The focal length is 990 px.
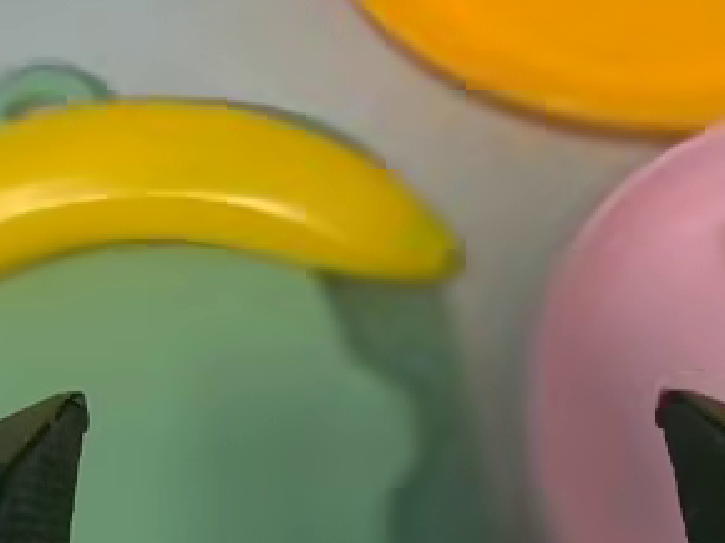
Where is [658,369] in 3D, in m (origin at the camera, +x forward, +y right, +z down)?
(0.227, 0.067, 0.023)

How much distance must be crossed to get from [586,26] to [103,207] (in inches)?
6.01

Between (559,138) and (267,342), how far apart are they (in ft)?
0.335

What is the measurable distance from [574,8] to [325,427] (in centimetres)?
15.7

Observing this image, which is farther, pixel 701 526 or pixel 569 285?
pixel 569 285

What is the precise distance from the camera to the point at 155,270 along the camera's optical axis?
0.248 meters

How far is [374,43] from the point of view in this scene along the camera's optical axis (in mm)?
302

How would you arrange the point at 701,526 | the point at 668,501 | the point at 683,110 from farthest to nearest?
the point at 683,110 → the point at 668,501 → the point at 701,526

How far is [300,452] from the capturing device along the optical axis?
219 millimetres

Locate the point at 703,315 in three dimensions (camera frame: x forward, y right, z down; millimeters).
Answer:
(238, 80, 11)

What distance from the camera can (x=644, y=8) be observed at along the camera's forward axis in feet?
0.999

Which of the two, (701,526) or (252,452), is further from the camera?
(252,452)

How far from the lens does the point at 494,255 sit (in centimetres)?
25.3

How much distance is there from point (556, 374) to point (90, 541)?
0.111 metres

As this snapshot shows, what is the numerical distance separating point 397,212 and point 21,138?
0.311 feet

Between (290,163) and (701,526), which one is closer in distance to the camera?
(701,526)

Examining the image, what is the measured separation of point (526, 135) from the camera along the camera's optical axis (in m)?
0.278

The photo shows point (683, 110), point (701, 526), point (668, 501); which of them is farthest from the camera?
point (683, 110)

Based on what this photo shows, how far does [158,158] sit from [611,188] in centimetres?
11.8

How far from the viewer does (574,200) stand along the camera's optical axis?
0.868ft

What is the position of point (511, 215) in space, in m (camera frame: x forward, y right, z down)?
(0.261, 0.038, -0.014)

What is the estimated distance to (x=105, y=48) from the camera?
0.301 metres

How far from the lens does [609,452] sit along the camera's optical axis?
20.8 centimetres
